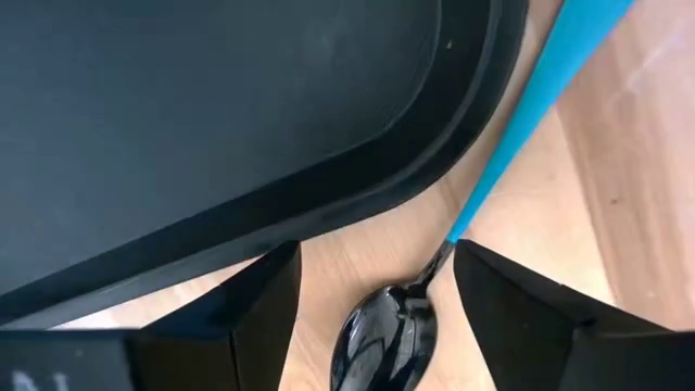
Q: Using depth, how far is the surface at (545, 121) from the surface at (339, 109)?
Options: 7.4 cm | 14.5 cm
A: 7.4 cm
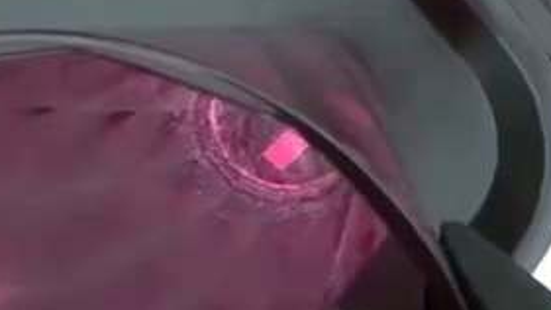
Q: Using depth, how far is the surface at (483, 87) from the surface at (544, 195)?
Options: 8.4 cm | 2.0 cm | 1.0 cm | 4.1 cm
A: 4.1 cm
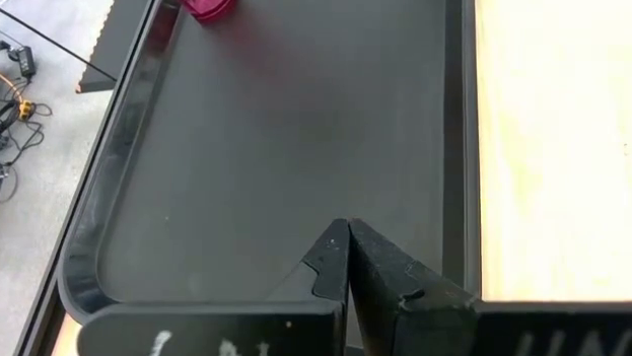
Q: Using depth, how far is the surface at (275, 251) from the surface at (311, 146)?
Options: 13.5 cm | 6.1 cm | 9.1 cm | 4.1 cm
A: 9.1 cm
